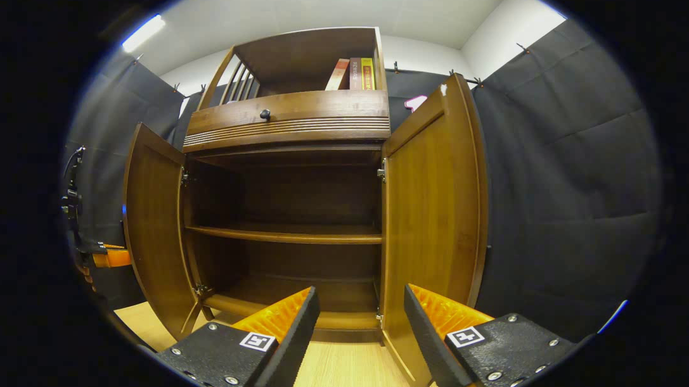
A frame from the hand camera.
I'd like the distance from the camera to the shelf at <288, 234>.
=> around 48.4 centimeters
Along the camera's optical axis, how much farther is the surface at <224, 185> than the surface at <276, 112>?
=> around 25.0 centimeters
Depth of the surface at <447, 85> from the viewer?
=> around 16.1 centimeters
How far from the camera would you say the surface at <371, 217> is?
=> around 82.5 centimeters
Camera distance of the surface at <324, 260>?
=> around 85.4 centimeters
